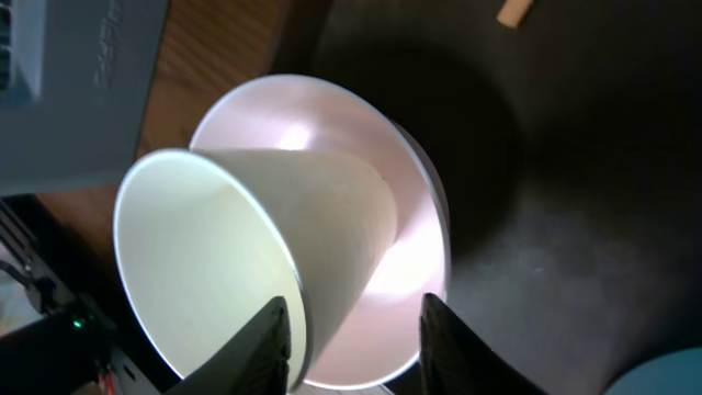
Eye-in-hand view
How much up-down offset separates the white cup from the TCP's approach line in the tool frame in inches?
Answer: 1.5 in up
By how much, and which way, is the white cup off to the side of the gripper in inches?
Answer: 0.7 in to the left
